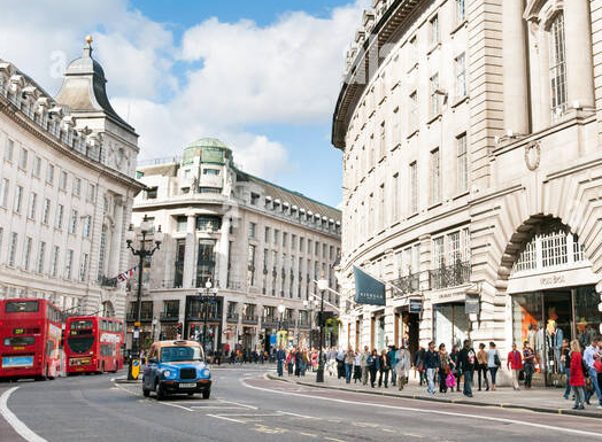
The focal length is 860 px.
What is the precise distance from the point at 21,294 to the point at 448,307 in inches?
1562

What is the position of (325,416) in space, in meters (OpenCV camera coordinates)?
(0.69, 4.69, 21.78)

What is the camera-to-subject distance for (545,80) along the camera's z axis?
3341 centimetres

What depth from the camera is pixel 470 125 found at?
36674mm

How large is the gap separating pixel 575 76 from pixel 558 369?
1088 cm

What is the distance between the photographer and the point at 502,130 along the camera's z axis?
1394 inches

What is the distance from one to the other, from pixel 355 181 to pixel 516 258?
31.2 meters

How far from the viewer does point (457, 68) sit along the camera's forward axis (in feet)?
128

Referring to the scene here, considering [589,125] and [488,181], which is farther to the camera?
[488,181]

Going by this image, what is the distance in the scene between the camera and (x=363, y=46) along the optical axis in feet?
190

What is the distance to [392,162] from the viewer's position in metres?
49.3

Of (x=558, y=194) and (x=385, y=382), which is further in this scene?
(x=385, y=382)

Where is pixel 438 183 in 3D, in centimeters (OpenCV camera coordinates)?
(671, -185, 4131)

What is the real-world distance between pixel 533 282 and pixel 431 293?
27.0 ft

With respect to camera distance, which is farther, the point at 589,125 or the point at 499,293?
the point at 499,293

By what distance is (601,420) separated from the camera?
20965 mm

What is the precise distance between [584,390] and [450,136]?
56.9 ft

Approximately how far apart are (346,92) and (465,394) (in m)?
38.5

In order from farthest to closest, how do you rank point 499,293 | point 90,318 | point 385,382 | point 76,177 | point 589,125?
point 76,177
point 90,318
point 385,382
point 499,293
point 589,125

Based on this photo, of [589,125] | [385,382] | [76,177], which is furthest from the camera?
[76,177]

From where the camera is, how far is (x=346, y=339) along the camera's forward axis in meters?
60.8

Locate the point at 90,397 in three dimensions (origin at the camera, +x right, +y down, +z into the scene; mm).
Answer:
(-6894, 5785, 30831)

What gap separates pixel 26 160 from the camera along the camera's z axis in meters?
69.9
